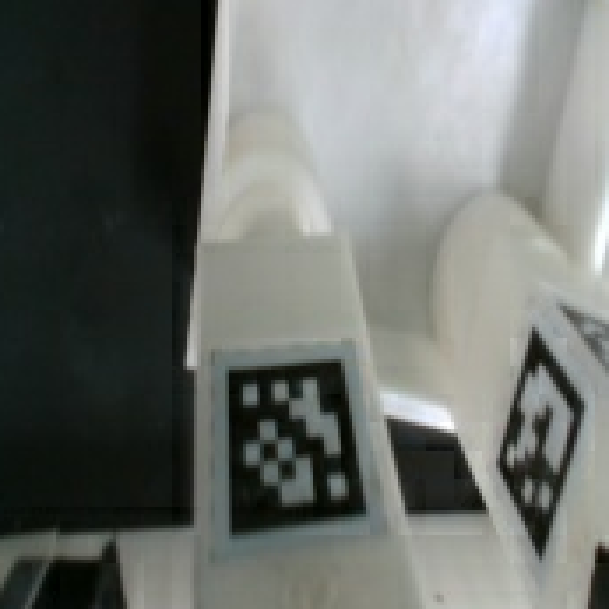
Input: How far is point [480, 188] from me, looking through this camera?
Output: I'd say 15.6 centimeters.
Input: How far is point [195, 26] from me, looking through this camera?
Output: I'd say 13.9 centimeters.
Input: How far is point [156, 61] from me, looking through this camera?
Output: I'd say 14.0 centimeters.
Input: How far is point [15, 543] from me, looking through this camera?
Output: I'd say 16.0 centimeters.
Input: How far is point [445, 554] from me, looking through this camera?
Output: I'd say 16.7 centimeters.
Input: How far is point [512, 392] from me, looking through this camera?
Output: I'd say 11.3 centimeters.
